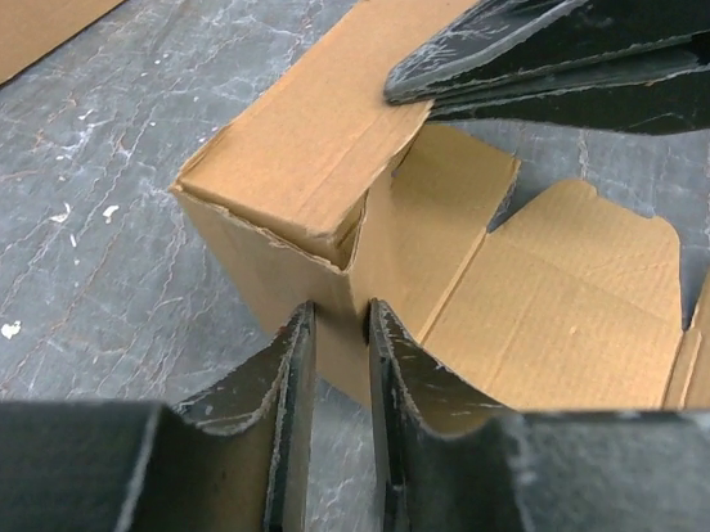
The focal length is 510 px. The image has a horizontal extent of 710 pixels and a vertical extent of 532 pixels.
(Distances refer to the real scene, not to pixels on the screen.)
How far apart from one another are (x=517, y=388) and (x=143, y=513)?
0.671ft

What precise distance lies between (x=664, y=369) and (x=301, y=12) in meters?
0.308

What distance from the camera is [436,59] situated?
13.4 centimetres

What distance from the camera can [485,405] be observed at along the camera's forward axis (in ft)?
0.261

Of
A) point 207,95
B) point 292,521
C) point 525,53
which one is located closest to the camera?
point 292,521

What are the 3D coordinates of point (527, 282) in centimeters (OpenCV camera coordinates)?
(8.3, 0.8, 24.4)

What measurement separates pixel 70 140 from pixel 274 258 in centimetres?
21.3

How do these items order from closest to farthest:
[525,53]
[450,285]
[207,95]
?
[525,53] → [450,285] → [207,95]

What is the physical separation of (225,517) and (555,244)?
234mm

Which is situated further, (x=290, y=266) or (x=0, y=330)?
(x=0, y=330)

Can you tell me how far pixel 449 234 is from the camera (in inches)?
10.02

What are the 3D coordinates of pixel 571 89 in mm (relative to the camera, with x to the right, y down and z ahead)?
(54, -44, 124)

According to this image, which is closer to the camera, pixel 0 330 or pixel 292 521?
pixel 292 521

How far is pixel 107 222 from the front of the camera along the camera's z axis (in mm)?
254

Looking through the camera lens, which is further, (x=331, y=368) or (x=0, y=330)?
(x=0, y=330)

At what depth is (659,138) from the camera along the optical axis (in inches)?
11.63

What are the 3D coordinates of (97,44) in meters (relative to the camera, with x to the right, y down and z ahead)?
(-0.170, -0.146, 0.323)

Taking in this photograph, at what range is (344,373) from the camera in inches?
7.24

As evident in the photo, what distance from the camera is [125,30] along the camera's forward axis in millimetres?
331

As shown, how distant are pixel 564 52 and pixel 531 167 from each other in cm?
17.1

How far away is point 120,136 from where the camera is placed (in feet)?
0.930

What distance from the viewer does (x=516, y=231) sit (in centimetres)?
25.8

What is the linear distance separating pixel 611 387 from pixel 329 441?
0.404ft
